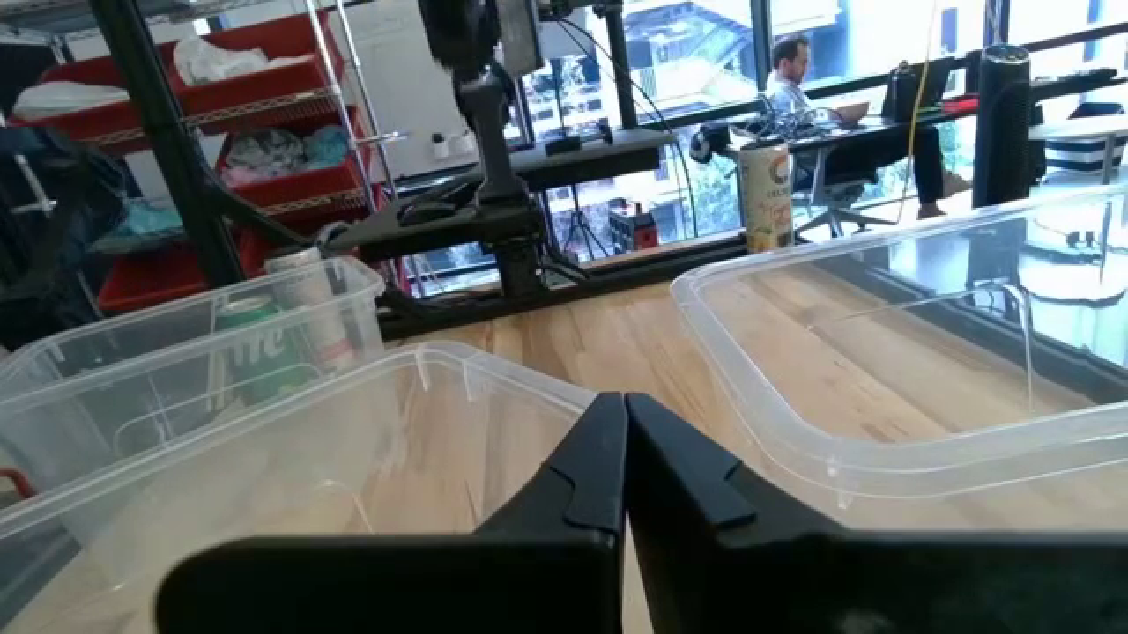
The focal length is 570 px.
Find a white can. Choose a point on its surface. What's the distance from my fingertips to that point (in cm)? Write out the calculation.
Where the fingertips would meet: at (629, 416), depth ≈ 10.9 cm
White can: at (765, 161), depth ≈ 67.6 cm
Ahead = object depth − fingertip depth = 67.6 − 10.9 = 56.7 cm
Right of the fingertips ≈ 21.7 cm
Down from the fingertips ≈ -20.6 cm
Straight-line distance = √(ahead² + right² + down²) = √(56.7² + 21.7² + (-20.6)²) = 64.1 cm
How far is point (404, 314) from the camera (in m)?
0.786
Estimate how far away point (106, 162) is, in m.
2.252
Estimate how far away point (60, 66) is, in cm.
222.2
